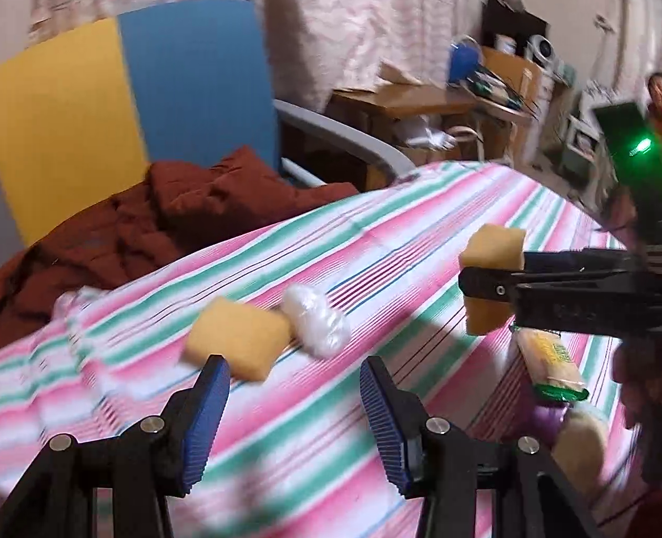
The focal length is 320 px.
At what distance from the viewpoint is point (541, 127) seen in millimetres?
1775

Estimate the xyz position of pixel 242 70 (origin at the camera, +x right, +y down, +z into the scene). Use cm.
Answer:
(-21.6, -52.2, 70.9)

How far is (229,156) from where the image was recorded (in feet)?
2.127

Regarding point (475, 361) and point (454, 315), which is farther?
point (454, 315)

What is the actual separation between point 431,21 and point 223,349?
1.530 meters

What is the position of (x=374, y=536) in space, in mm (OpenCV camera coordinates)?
(34, 171, 155)

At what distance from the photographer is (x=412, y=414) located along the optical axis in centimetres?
8.4

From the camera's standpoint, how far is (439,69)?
1312 mm

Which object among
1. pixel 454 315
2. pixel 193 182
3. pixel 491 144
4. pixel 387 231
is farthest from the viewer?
pixel 491 144

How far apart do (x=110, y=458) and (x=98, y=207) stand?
73.2 centimetres

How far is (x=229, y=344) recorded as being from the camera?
0.225m

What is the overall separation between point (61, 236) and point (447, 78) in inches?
69.45

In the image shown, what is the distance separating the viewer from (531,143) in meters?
1.804

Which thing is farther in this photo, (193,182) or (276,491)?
(193,182)

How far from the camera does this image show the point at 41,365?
208 millimetres

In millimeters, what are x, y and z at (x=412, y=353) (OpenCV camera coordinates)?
(72, 73, 269)

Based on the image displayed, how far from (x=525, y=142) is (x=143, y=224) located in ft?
7.193

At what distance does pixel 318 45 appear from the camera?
0.742 meters

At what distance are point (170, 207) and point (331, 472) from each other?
0.467 meters

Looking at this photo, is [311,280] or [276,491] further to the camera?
[311,280]

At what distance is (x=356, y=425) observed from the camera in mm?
218

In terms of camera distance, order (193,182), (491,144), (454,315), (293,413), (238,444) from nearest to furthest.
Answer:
(238,444), (293,413), (454,315), (193,182), (491,144)

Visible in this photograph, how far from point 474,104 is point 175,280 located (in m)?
1.168
